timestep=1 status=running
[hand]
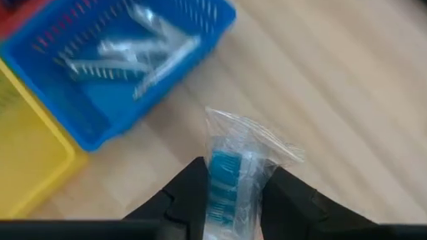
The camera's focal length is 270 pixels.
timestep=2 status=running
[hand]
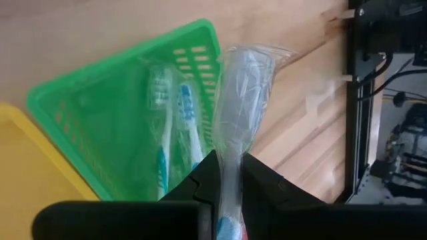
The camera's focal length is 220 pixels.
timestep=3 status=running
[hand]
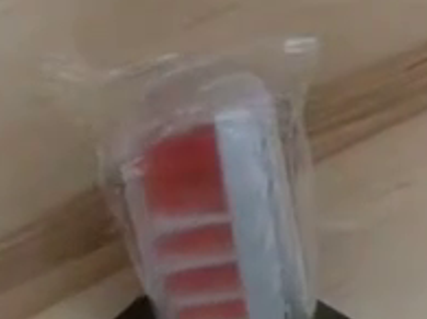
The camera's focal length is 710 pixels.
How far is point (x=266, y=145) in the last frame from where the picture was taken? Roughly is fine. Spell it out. Four inches.
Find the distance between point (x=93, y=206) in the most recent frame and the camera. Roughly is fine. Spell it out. Four inches.
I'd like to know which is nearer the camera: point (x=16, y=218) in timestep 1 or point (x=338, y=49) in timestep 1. Point (x=16, y=218) in timestep 1.
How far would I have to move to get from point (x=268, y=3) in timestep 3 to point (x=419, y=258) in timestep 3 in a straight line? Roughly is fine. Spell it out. Two inches.
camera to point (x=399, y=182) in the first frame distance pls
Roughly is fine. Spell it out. Ten inches.
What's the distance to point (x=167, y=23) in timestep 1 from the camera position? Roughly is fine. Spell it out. Ten inches.
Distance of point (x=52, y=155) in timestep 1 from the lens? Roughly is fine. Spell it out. Ten inches.
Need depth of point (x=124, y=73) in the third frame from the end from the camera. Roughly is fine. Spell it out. Ten inches.
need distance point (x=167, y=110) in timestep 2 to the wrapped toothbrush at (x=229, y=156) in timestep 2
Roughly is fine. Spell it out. Four inches.
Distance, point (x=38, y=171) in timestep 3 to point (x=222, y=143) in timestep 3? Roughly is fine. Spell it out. One inch.
